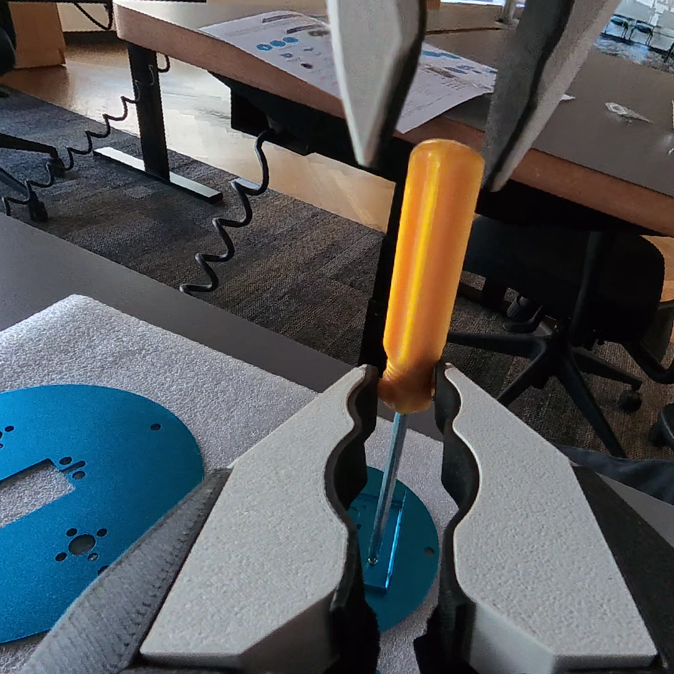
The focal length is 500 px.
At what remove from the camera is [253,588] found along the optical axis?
0.070m

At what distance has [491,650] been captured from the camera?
2.39 inches

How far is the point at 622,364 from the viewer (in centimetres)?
157.9

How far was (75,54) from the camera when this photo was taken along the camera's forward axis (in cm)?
349.2

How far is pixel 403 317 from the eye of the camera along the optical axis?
0.424 ft

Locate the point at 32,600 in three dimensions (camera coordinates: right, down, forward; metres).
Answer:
(-0.098, 0.087, 0.169)

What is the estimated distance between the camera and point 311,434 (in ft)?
0.341

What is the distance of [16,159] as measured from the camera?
2.182 meters

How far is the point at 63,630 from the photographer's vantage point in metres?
0.068

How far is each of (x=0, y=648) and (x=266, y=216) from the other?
6.718 feet

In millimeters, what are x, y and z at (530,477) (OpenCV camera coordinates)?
(36, 26, 84)

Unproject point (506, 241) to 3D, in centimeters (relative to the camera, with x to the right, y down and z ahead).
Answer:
(36.6, -19.5, 105.9)

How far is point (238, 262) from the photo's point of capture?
70.98 inches
